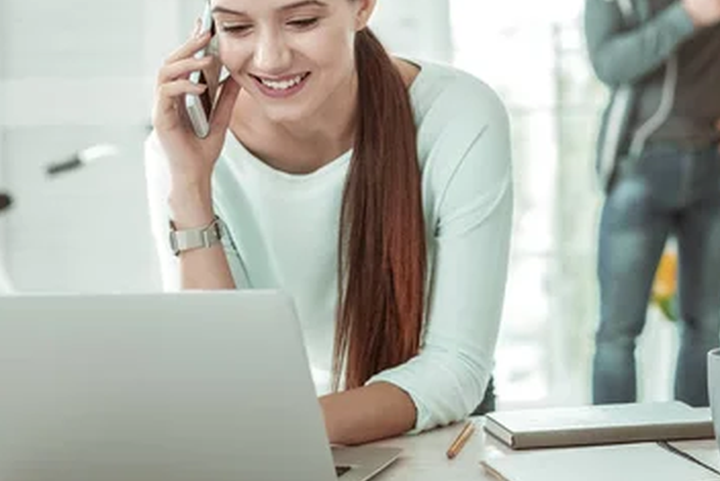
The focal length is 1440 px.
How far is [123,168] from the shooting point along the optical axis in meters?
3.86

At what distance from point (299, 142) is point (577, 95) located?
223cm

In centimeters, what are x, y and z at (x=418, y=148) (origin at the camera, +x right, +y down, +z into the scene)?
(7, -11, 170)

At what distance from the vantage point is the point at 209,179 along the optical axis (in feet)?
5.53

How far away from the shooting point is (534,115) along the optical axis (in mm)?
3918

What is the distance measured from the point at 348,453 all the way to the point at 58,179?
8.95 ft

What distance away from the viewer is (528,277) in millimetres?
3959

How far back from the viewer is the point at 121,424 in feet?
3.59

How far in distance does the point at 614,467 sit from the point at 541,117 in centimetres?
284

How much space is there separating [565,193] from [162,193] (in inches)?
92.6

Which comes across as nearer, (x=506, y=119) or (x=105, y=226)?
(x=506, y=119)

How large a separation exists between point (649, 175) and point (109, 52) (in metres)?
1.45

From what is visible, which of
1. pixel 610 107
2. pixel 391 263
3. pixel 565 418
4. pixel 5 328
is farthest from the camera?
pixel 610 107

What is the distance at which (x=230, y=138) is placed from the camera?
1.80 metres

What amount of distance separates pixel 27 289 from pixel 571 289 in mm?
1462

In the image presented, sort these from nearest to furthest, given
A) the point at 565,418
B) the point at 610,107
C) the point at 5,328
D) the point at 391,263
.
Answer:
the point at 5,328, the point at 565,418, the point at 391,263, the point at 610,107

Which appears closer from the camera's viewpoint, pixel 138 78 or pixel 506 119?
pixel 506 119

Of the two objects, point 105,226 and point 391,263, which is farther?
point 105,226

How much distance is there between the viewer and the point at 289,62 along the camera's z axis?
5.28 ft

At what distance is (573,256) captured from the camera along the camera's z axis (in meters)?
3.94

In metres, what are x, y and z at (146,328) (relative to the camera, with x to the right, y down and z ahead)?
(-0.15, 0.06, 1.04)

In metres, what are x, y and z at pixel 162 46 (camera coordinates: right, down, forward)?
(-0.52, -0.51, 3.82)

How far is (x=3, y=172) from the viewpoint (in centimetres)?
383
